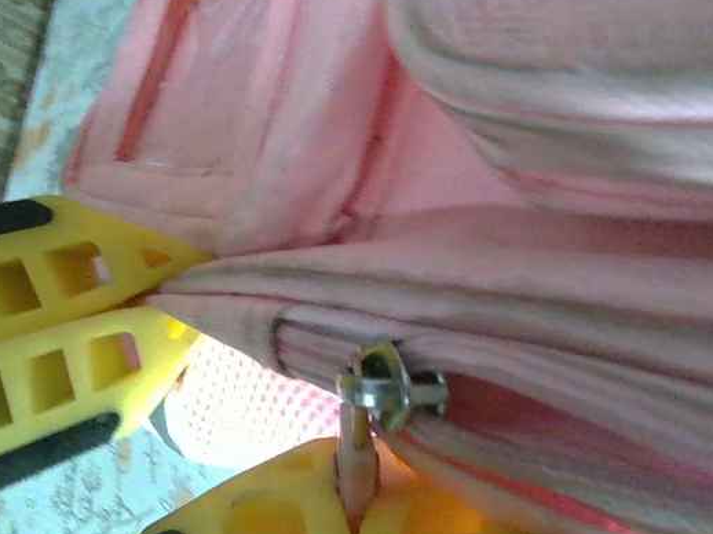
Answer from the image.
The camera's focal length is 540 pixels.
Prompt: Quick one: depth of the surface at (606, 328)?
Response: approximately 6.4cm

Prompt: Taking depth into account, what's the distance between the surface at (28, 6) and the surface at (24, 387)?
Response: approximately 65.7cm

Prompt: Nearer to camera: the surface at (28, 6), or the surface at (526, 108)?
Response: the surface at (526, 108)

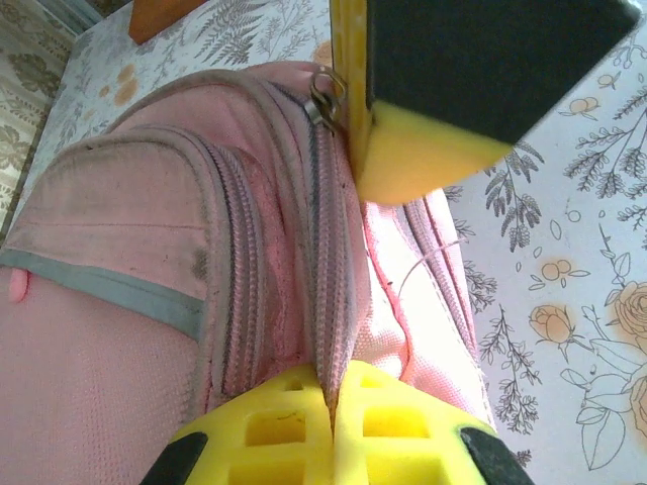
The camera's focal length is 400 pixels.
Prompt: Quick one: depth of the surface at (344, 389)?
Response: approximately 7.8cm

Prompt: Taking depth into account, what's the distance between the surface at (540, 403) and the surface at (364, 422)?
Response: approximately 14.6cm

Prompt: Nearer to camera: the surface at (240, 162), or the surface at (540, 403)?
Response: the surface at (240, 162)

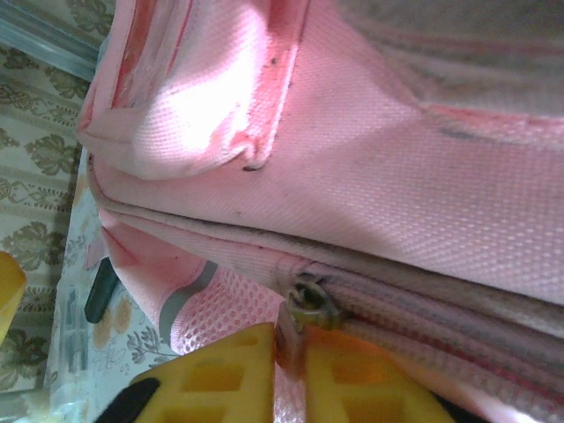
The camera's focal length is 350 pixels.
Prompt: Quick one: depth of the surface at (107, 115)?
Response: approximately 15.4cm

Prompt: Taking depth into account, what's the distance between the surface at (364, 231) and the surface at (178, 194)?
Response: approximately 6.7cm

Prompt: Nearer to camera: the surface at (178, 194), or the surface at (414, 330)?
Response: the surface at (414, 330)

